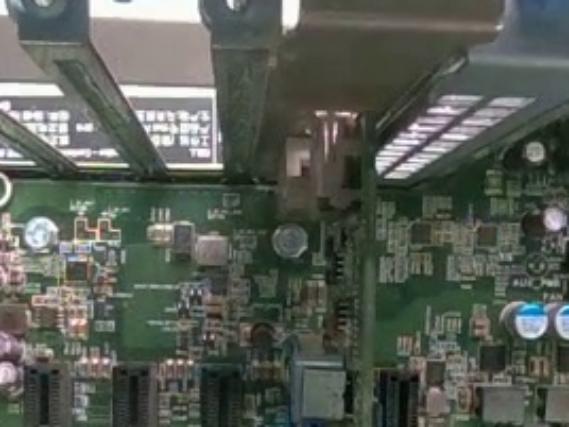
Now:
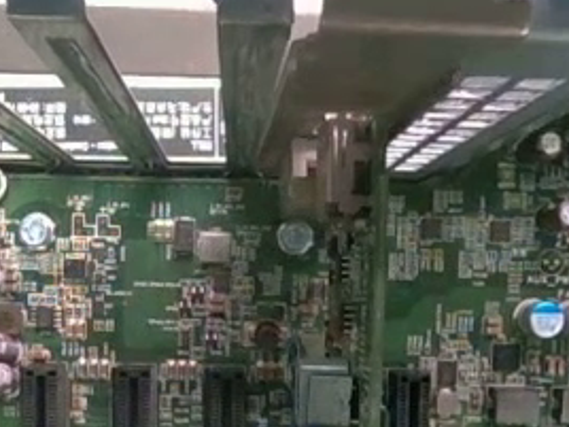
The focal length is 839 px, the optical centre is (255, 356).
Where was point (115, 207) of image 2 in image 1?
[116, 211]
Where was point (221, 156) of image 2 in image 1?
[219, 163]
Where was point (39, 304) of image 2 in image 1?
[42, 305]
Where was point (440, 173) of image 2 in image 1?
[428, 180]
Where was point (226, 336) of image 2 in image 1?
[222, 337]
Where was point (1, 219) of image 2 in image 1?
[6, 223]
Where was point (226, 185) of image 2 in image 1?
[223, 191]
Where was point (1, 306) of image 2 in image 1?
[5, 307]
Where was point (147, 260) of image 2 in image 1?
[147, 263]
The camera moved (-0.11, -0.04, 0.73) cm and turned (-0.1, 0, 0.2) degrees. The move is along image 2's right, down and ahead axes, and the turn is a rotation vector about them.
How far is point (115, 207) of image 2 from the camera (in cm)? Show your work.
Match in image 1: (116, 211)
Lens distortion: small
Corrected for the turn = (116, 211) rotated by (0.1, 0, -0.2) degrees = (115, 210)
Shift in y = 210 - 207 = 3 px, too small to triangulate
Estimated depth ~ 18.9 cm
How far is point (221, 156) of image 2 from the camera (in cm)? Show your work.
Match in image 1: (219, 163)
Lens distortion: small
Corrected for the turn = (219, 163) rotated by (0.1, 0, -0.2) degrees = (218, 162)
Shift in y = 162 - 156 = 6 px, too small to triangulate
Estimated depth ~ 17.5 cm
